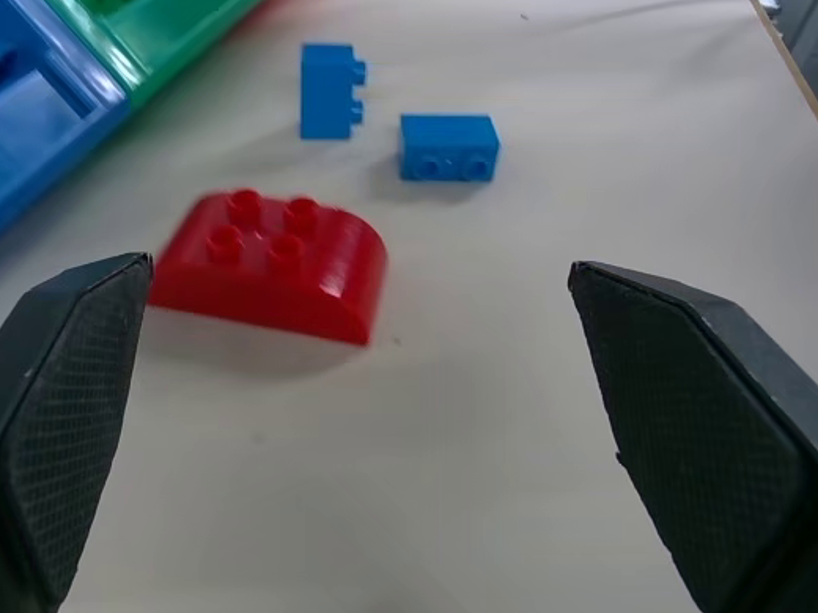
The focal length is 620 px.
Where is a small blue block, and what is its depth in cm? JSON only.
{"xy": [442, 146], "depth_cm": 19.7}
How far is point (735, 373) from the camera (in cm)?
6.6
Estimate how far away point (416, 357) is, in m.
0.150
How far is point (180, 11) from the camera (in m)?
0.225
